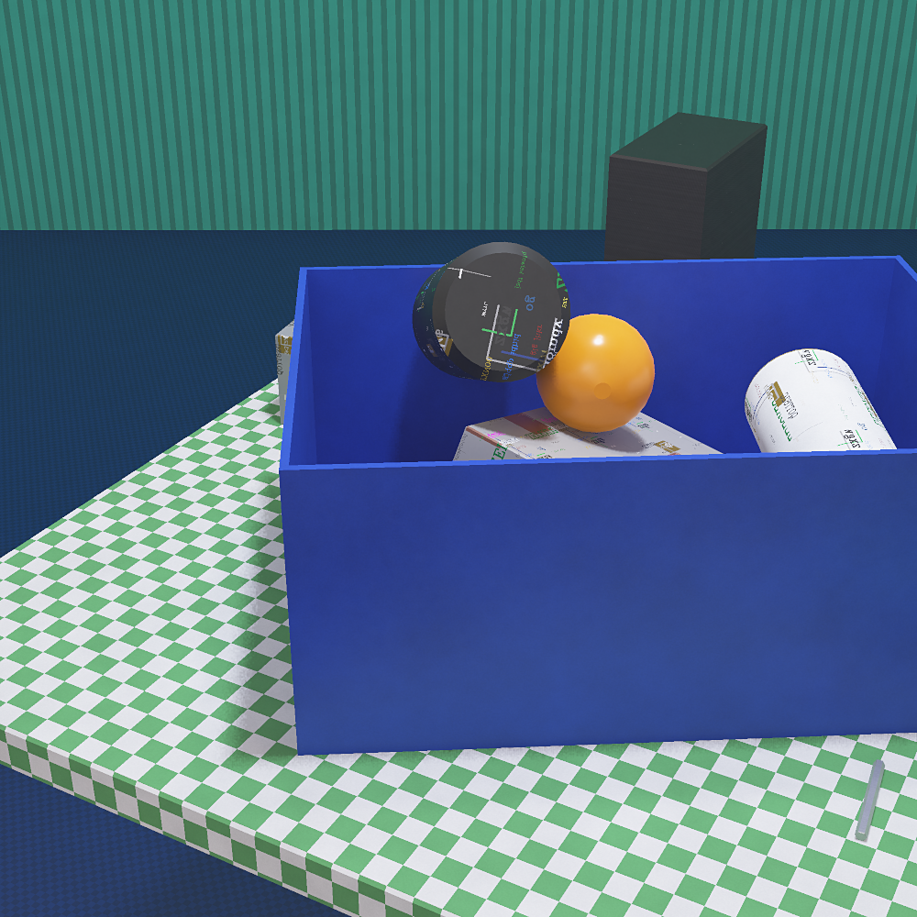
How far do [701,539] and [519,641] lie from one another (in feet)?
0.344

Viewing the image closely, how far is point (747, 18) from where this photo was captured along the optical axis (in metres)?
3.490

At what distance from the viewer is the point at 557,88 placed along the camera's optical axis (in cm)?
356.8

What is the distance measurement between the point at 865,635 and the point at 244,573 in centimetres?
38.0

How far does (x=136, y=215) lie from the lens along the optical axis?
3.716 meters

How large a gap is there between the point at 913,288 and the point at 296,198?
2.954m

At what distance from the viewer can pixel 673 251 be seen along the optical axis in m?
2.318

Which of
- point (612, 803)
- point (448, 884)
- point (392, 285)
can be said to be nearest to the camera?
point (448, 884)

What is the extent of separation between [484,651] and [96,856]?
1.197 meters

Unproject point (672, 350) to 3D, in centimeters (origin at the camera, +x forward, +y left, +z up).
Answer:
(93.4, -13.9, 7.0)

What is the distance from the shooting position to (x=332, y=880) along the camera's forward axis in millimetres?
686

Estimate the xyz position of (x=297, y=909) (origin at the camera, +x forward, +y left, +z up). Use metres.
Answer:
(1.687, 0.188, -0.528)

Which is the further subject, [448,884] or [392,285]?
[392,285]

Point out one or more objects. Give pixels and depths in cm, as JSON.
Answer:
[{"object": "jar", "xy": [492, 314], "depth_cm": 74.4}]

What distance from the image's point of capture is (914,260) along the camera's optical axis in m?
3.549

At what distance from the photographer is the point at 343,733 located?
745 millimetres

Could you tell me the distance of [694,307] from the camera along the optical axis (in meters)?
0.921

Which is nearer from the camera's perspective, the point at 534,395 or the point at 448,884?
the point at 448,884
